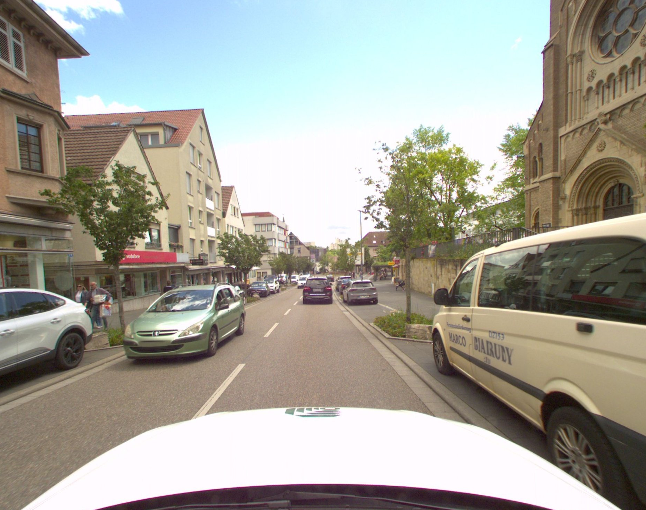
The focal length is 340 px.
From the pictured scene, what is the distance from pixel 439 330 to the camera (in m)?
5.19

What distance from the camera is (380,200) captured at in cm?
1166

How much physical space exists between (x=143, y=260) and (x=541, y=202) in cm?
2440

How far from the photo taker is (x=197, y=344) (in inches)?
263

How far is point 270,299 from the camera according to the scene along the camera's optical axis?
27.2 m

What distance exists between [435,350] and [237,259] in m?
22.7

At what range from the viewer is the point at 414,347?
717 centimetres

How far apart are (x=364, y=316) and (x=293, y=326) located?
3476 millimetres

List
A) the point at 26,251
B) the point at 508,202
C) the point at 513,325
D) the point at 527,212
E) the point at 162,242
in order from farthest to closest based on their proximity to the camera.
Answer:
the point at 508,202 → the point at 527,212 → the point at 162,242 → the point at 26,251 → the point at 513,325

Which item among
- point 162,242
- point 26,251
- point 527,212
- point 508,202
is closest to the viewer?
point 26,251

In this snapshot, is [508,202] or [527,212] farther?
[508,202]

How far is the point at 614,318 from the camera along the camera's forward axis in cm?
190

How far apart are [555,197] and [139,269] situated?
25.3 metres

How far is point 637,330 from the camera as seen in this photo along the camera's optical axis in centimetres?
175

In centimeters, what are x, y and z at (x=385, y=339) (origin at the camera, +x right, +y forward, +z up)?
(153, 837, -209)

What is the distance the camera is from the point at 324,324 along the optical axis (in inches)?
449

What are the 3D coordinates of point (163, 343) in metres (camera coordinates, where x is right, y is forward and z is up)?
(-3.27, 6.59, -1.79)

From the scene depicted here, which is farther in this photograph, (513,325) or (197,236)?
(197,236)

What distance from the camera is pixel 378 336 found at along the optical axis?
8692mm

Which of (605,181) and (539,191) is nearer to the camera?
(605,181)

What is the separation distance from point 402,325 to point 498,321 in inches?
239

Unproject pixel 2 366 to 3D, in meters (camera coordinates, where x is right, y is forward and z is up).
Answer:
(-4.70, 4.60, -1.60)

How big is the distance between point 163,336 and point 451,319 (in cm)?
544
